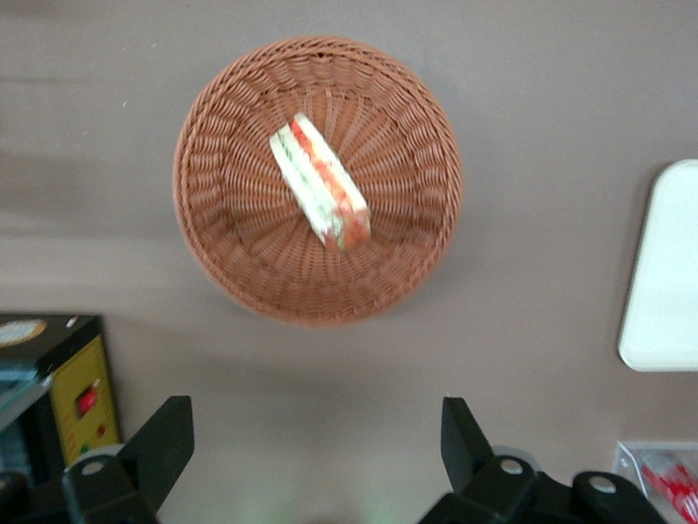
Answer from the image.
- Does this frame include the tray? (yes/no)
- Yes
- Range to the sandwich?
- 0.380 m
- Depth reading at the basket near (219, 235)?
- 0.470 m
- Estimate how far from the lens the point at (601, 204) is.
- 0.495 m
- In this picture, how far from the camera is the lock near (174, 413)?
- Not in this picture
